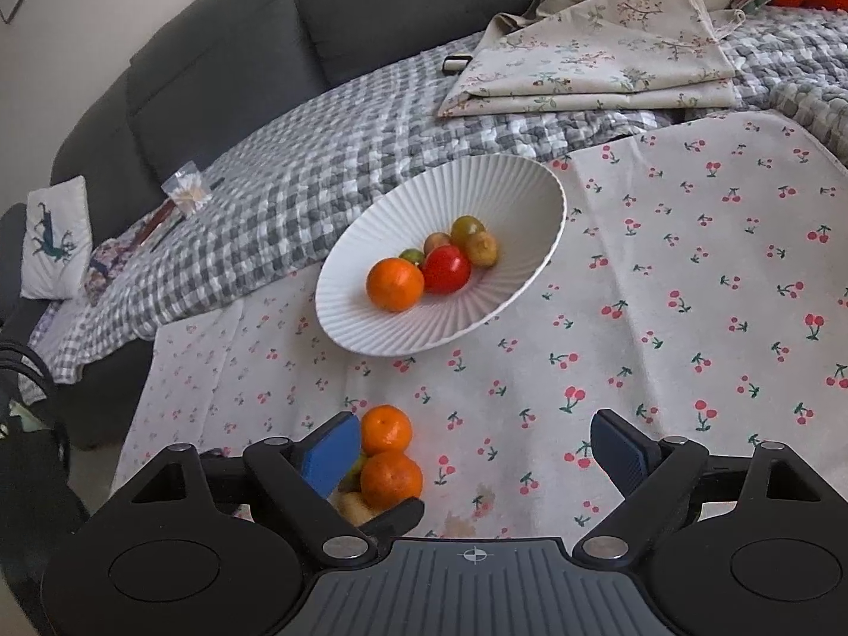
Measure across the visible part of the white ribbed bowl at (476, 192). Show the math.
Actual span ≈ 21.1 cm
Opposite edges: (323, 329), (558, 180)
Span in the image = √((558 − 323)² + (329 − 180)²) = 278 px
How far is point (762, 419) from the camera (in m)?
0.194
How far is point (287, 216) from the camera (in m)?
0.464
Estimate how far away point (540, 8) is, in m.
0.545
